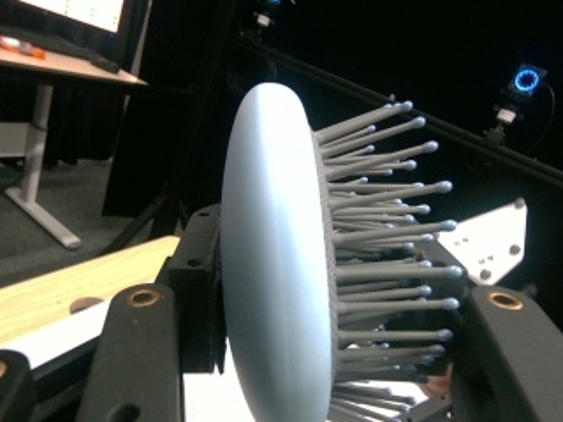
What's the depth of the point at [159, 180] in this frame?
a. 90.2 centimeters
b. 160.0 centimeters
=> b.
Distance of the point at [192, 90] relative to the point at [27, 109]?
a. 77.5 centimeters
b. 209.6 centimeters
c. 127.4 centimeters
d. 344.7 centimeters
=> a.
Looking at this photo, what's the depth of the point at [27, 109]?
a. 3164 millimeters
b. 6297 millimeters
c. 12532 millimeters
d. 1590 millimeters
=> d.
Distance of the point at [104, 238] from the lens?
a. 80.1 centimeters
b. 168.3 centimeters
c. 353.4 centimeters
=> b.
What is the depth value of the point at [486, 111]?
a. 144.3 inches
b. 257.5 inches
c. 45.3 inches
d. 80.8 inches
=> c.
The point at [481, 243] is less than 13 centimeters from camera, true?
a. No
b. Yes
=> a.
